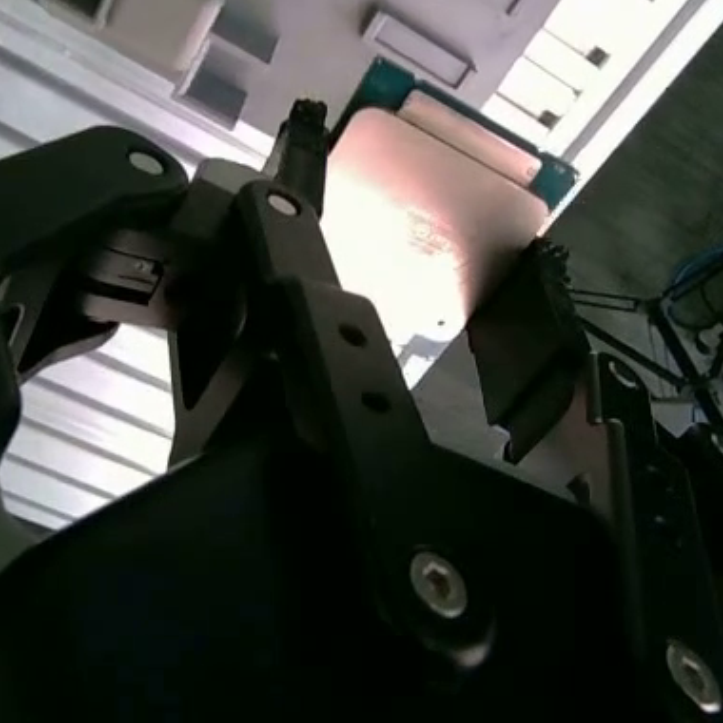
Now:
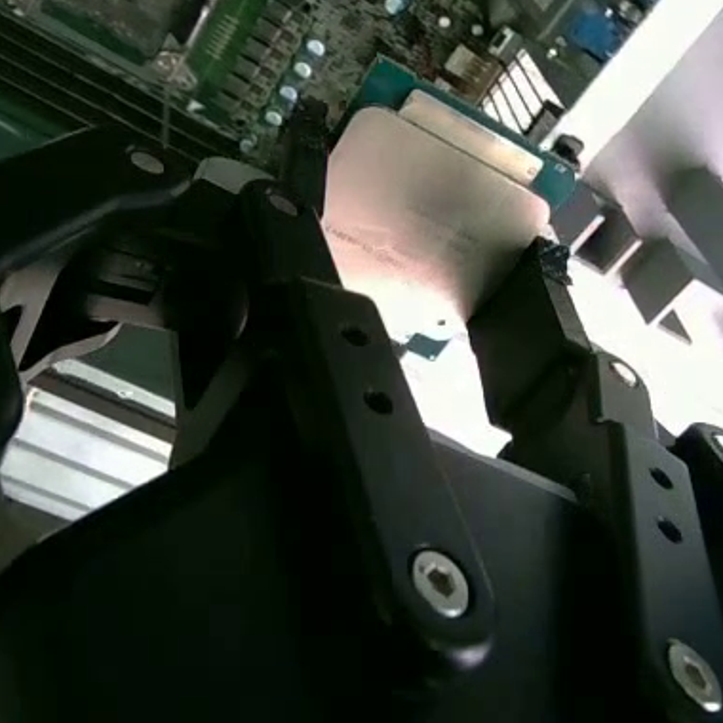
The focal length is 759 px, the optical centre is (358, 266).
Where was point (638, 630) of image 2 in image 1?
on the gripper
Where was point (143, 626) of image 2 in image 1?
on the gripper
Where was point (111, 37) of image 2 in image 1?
out of view
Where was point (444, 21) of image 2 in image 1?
out of view
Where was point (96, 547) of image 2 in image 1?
on the gripper
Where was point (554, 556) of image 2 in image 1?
on the gripper
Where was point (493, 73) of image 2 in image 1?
out of view
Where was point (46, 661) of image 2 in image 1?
on the gripper
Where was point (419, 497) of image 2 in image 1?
on the gripper
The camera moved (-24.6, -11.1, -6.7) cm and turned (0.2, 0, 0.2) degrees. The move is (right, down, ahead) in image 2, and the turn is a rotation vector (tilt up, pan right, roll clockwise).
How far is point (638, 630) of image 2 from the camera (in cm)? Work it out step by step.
Same point in image 1: it moves with the camera, so can't triangulate
Estimated depth ~ 6.8 cm
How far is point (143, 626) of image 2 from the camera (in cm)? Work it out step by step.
Same point in image 1: it moves with the camera, so can't triangulate
Estimated depth ~ 5.7 cm
